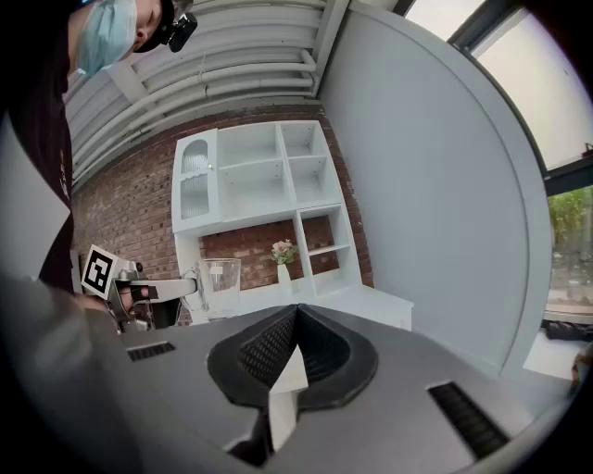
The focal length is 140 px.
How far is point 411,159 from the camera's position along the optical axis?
1.912 ft

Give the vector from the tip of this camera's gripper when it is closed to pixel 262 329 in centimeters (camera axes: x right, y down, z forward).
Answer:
(-1.3, -0.2, -4.0)

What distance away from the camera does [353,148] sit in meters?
1.03

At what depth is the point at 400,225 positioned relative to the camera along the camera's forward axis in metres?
0.77

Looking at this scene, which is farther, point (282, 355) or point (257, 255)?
point (257, 255)

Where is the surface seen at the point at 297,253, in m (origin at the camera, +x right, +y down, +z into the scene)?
(-0.007, 0.133, 1.046)

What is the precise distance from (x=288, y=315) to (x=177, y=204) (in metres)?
0.91

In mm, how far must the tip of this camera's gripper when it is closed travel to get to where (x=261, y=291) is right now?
907

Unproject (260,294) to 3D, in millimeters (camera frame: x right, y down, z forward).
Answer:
(-260, 407, 900)

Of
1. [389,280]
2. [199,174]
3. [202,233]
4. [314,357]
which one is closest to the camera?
[314,357]

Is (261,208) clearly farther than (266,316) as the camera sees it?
Yes

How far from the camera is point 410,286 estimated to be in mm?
735

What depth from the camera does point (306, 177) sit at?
1046 millimetres

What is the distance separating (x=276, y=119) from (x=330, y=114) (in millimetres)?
570

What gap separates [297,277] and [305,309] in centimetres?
97.2

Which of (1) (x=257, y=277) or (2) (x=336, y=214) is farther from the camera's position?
(1) (x=257, y=277)

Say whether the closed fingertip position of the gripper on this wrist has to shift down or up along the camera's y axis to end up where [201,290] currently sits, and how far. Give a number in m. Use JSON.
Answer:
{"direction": "down", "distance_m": 0.035}

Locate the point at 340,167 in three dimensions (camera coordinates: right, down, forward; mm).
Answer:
(386, -636, 1194)

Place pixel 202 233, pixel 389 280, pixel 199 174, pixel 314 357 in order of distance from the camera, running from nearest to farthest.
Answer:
pixel 314 357, pixel 199 174, pixel 202 233, pixel 389 280

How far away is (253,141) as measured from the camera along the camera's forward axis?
2.988ft

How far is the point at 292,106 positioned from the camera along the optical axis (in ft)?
3.93

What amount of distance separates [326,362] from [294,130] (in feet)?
3.90

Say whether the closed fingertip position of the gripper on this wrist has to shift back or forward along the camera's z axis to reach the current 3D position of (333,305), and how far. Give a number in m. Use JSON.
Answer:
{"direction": "forward", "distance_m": 0.513}

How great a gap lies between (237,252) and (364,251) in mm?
1035

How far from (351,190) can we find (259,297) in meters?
1.15

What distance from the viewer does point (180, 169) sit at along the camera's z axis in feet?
2.15

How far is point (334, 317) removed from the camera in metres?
0.08
